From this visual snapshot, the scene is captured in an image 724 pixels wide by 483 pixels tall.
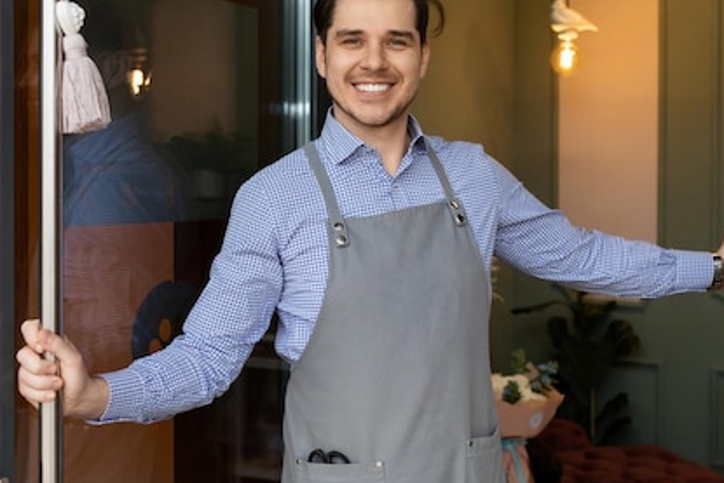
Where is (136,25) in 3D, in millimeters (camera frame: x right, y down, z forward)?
(-372, -358, 1882)

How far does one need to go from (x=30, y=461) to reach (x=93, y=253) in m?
0.39

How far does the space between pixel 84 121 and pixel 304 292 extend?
518 mm

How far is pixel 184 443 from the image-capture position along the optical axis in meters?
2.12

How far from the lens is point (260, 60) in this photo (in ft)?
7.53

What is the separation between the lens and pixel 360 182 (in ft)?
5.60

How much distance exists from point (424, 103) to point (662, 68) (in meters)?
1.26

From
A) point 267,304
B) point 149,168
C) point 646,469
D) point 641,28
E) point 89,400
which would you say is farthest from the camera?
point 641,28

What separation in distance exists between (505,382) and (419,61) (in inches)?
65.3

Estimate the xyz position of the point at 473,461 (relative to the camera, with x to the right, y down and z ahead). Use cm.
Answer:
(16, 32, 169)

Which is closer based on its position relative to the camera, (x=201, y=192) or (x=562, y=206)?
(x=201, y=192)

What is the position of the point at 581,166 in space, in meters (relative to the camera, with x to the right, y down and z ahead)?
(0.98, -0.33, 5.05)

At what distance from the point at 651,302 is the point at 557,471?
1565 mm

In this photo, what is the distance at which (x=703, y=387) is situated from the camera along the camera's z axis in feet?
15.6

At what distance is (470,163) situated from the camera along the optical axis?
1.80m

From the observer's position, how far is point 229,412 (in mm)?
2245

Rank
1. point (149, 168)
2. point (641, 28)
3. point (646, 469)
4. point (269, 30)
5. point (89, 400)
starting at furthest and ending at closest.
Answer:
1. point (641, 28)
2. point (646, 469)
3. point (269, 30)
4. point (149, 168)
5. point (89, 400)

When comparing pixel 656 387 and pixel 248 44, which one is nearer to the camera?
pixel 248 44

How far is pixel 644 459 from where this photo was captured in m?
3.92

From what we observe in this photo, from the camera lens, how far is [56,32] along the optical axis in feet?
3.96

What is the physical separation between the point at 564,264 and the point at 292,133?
777 mm

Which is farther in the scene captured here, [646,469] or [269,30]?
[646,469]

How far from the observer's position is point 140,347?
1972 millimetres
